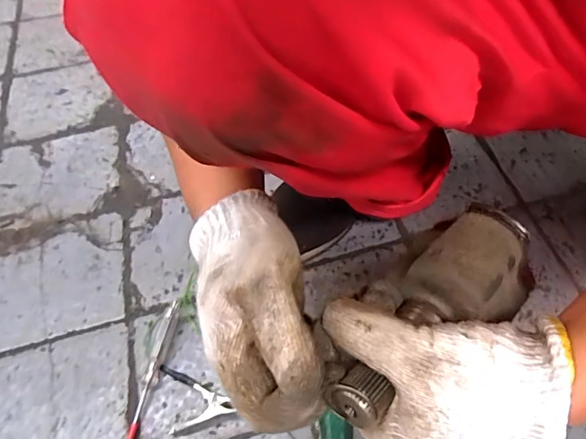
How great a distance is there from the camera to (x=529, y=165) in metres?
0.550

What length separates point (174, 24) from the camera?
145mm

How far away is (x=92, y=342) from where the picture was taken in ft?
1.642

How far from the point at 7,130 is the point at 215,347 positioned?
58.8 centimetres

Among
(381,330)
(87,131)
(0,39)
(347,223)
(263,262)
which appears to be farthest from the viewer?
(0,39)

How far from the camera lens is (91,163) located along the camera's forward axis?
0.646m

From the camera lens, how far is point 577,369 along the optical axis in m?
0.187

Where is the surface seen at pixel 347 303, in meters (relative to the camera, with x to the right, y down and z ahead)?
(0.031, 0.046, 0.251)

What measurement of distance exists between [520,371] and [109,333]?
16.61 inches

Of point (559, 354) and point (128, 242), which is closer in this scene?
point (559, 354)

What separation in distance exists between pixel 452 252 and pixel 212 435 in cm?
29.1

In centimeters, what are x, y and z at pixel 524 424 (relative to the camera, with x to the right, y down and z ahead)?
(10.7, 9.5, 19.3)

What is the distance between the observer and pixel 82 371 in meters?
0.482

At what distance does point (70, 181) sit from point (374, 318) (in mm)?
514

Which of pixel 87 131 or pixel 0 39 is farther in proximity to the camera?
pixel 0 39

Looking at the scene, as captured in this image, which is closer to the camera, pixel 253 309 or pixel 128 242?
pixel 253 309

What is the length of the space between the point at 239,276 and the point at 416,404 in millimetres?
111

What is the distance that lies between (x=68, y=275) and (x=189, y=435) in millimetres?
236

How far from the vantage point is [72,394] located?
1.537ft

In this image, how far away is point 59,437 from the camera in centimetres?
44.7

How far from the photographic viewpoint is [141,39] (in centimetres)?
15.7

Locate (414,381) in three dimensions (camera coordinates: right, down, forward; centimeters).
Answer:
(5.8, 7.7, 20.7)

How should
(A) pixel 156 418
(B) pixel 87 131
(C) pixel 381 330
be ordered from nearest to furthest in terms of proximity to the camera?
1. (C) pixel 381 330
2. (A) pixel 156 418
3. (B) pixel 87 131
